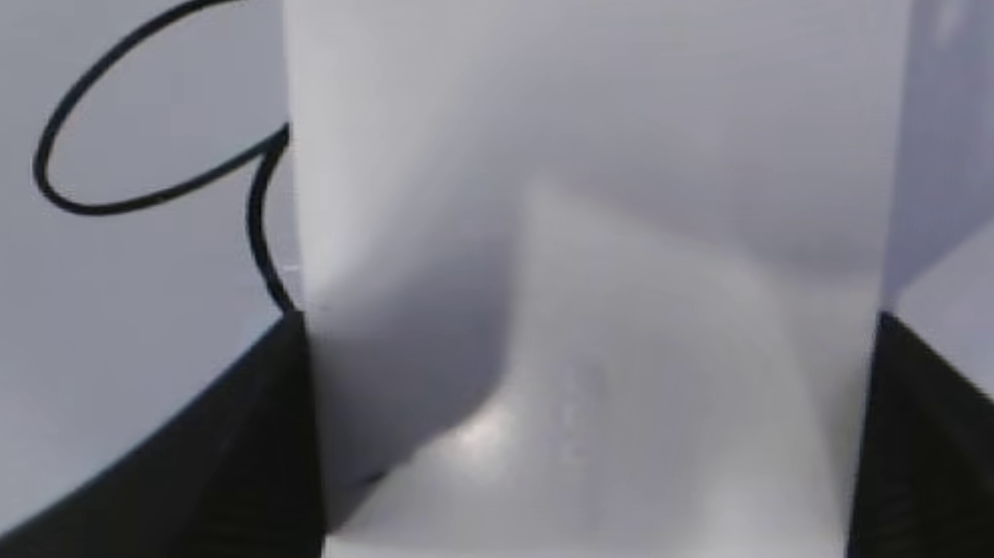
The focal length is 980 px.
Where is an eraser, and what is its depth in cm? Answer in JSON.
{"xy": [589, 161], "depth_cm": 9.9}
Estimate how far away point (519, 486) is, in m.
0.11
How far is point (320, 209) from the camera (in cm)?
10.1
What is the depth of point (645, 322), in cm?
10.4
